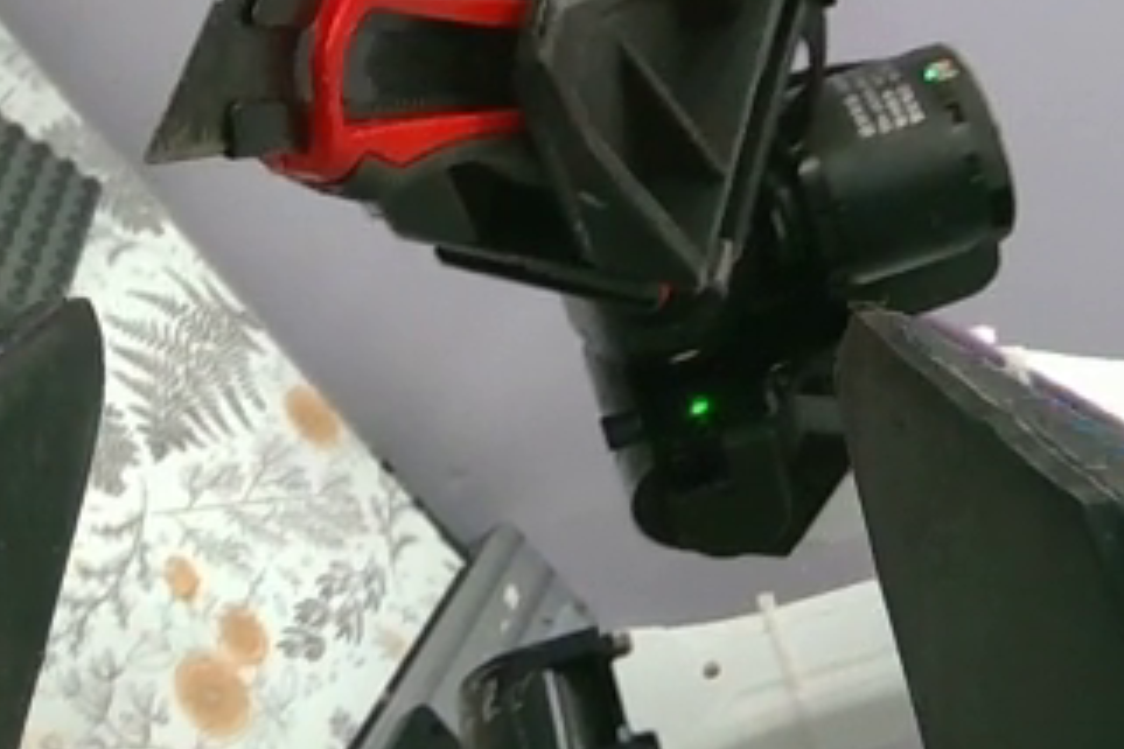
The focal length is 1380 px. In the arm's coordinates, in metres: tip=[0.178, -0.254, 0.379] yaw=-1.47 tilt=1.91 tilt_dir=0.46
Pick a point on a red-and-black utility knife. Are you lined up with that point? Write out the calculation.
Red-and-black utility knife: pixel (351, 57)
Going straight down, the gripper lands: below the image
Error right in the image ≈ -0.028 m
Error up in the image ≈ 0.021 m
Image right, in the arm's axes = (cos(yaw), sin(yaw)) = (cos(-1.47), sin(-1.47)) = (0.101, -0.995)
Image up, in the arm's axes = (-sin(yaw), cos(yaw)) = (0.995, 0.101)
Move = error right × image right + error up × image up = -0.028 × (0.101, -0.995) + 0.021 × (0.995, 0.101) = (0.018, 0.030) m
New position = tip + move = (0.178, -0.254) + (0.018, 0.030) = (0.196, -0.224) m
Distance to move = √(0.018² + 0.030²) = 0.035 m
Lined up (within 0.02 m)? 0.035 ≥ 0.02, so no
